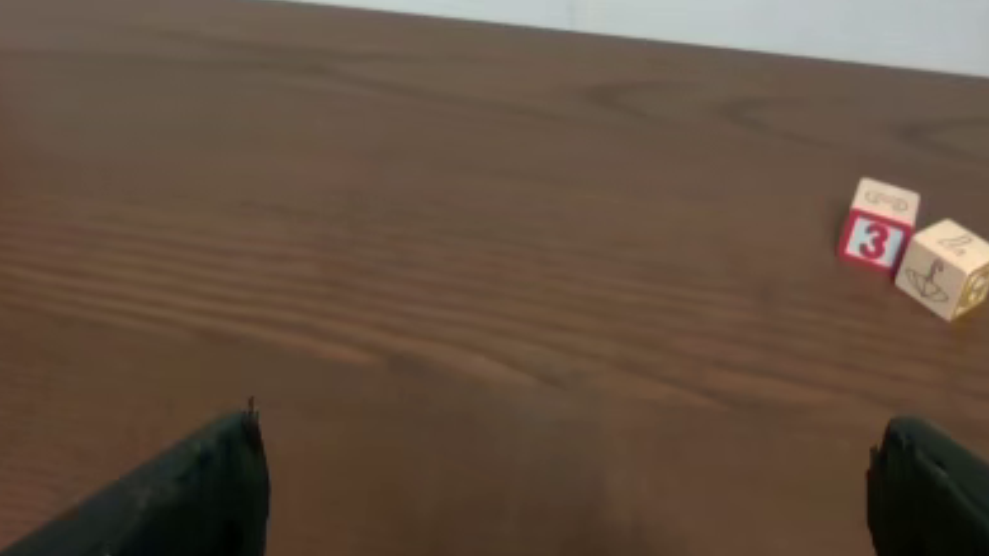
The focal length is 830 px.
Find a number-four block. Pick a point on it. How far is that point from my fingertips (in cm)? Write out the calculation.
Where the fingertips would meet: at (563, 458), depth: about 9.5 cm
Number-four block: at (878, 229), depth: about 38.8 cm
Ahead = object depth - fingertip depth = 38.8 - 9.5 = 29.3 cm
Right of the fingertips: about 14.5 cm
Down from the fingertips: about -0.4 cm
Distance = sqrt(ahead^2 + right^2 + down^2) = sqrt(29.3^2 + 14.5^2 + (-0.4)^2) = 32.7 cm
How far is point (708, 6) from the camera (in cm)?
59.4
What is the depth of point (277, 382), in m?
0.31
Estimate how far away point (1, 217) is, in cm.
38.7
